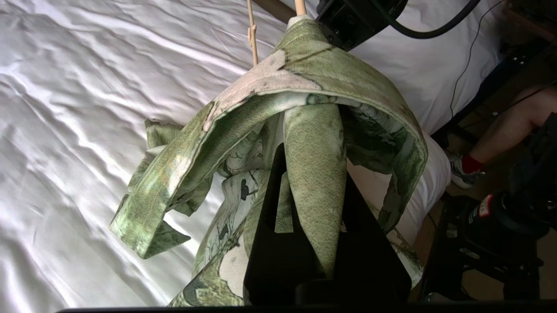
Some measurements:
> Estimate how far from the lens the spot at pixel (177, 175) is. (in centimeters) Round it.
The depth is 11 cm.
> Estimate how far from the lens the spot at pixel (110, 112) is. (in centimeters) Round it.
The depth is 43 cm.
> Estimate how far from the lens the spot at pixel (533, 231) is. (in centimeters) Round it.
The depth is 40 cm.
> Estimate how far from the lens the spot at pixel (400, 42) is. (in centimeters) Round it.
The depth is 104 cm.
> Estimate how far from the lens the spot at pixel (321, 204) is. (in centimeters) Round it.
The depth is 7 cm.
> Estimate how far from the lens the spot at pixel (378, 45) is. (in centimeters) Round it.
The depth is 107 cm.
